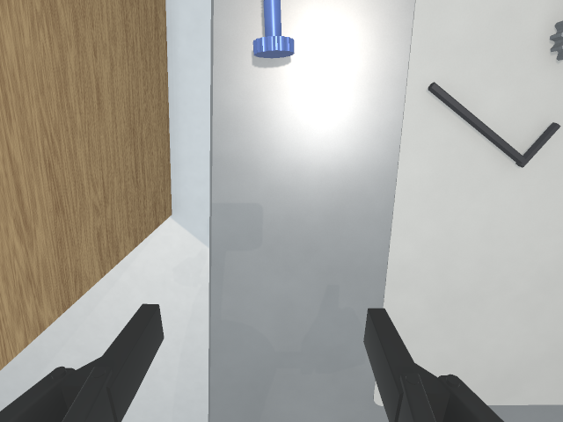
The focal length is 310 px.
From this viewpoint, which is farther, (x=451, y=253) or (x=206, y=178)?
(x=206, y=178)

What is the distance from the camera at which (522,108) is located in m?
0.206

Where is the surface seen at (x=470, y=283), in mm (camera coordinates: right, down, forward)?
(145, 56, 242)

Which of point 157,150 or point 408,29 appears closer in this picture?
point 408,29

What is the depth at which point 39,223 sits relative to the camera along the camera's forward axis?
50.4cm

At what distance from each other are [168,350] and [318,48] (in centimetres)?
143.0

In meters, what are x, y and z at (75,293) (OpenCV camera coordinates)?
(-0.400, 0.160, 0.610)

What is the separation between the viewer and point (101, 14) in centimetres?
63.8

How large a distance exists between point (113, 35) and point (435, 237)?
77.7 centimetres

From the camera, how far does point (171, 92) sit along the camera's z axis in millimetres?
1048

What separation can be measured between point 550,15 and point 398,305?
0.213 metres

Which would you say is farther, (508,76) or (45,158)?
(45,158)

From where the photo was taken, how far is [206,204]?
1159 mm

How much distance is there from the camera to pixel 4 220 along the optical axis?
0.438m

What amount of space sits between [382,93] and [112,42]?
2.326 feet

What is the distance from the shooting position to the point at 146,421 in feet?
4.756

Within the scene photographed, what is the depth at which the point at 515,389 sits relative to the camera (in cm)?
27.2
